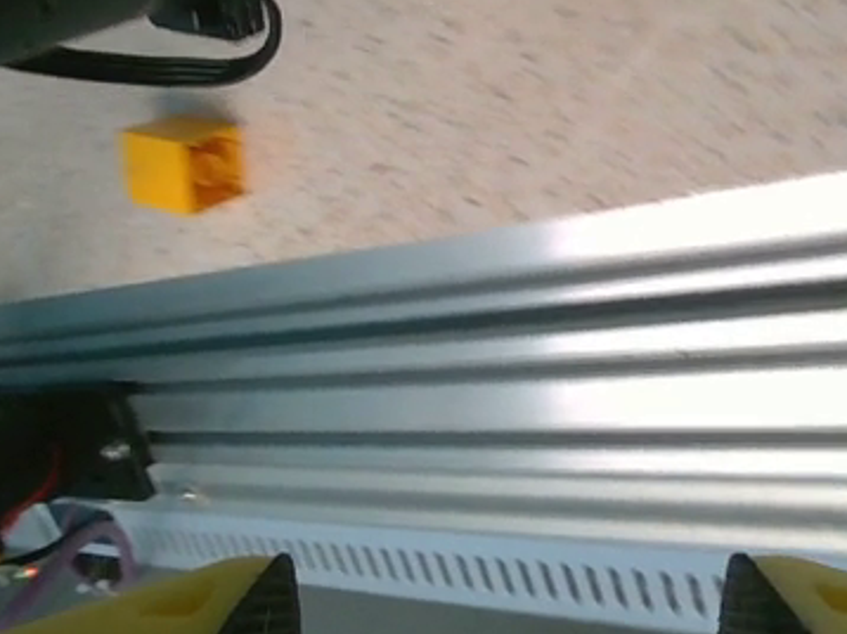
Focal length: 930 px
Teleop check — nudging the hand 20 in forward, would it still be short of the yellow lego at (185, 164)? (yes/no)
no

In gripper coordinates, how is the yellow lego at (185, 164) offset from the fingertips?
It's 126 mm to the left, 58 mm down and 278 mm forward in the gripper's frame.

